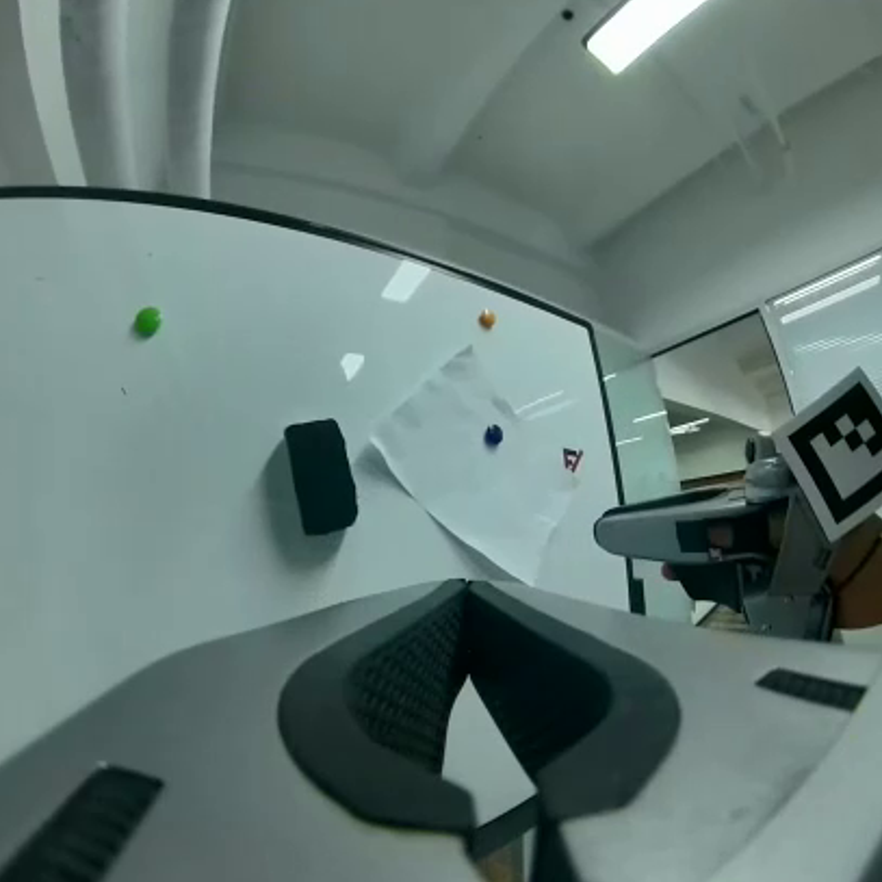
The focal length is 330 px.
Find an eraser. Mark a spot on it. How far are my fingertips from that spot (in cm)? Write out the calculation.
Where the fingertips would meet: pixel (490, 572), depth ≈ 11.0 cm
Eraser: pixel (319, 477), depth ≈ 30.2 cm
Forward = object depth - fingertip depth = 30.2 - 11.0 = 19.2 cm
Right of the fingertips ≈ -15.3 cm
Down from the fingertips ≈ 0.1 cm
Distance = sqrt(forward^2 + right^2 + down^2) = sqrt(19.2^2 + (-15.3)^2 + 0.1^2) = 24.6 cm
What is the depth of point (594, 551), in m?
0.544
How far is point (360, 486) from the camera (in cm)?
35.6
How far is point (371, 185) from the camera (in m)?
1.627
